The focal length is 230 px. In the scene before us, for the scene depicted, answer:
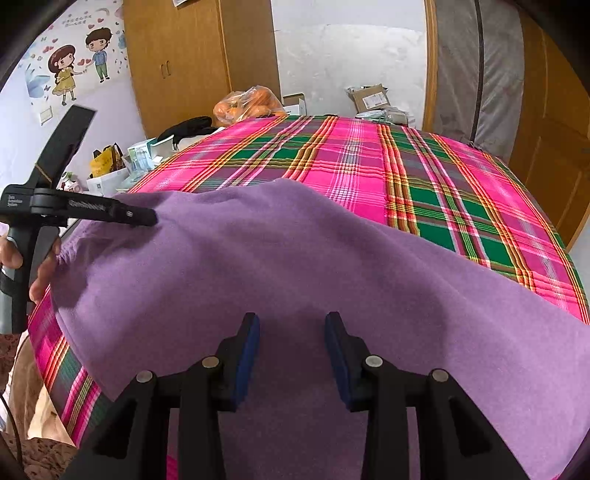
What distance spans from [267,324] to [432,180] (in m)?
0.28

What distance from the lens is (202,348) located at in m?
0.12

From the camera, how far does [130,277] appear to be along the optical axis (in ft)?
0.53

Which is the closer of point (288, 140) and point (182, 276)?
point (182, 276)

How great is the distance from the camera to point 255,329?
4.19 inches

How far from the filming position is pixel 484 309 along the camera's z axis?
0.357 feet

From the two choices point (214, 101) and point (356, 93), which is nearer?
point (214, 101)

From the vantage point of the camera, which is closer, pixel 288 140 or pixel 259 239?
pixel 259 239

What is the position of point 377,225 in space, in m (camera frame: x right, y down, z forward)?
(0.066, -0.026, 0.167)

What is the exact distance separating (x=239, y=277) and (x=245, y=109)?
843mm

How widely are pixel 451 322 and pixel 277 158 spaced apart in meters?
0.31

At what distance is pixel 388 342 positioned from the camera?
0.11m

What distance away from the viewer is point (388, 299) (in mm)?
126

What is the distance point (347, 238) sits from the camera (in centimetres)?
15.7

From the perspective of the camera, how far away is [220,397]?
62 millimetres

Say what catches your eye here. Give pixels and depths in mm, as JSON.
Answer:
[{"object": "purple garment", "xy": [280, 266], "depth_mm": 151}, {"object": "cardboard box", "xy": [369, 97], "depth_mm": 975}, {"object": "plaid-covered bench", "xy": [424, 174], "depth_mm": 266}]

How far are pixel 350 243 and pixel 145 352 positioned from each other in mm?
159

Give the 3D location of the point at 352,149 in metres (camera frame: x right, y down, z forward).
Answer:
(0.096, -0.178, 0.325)
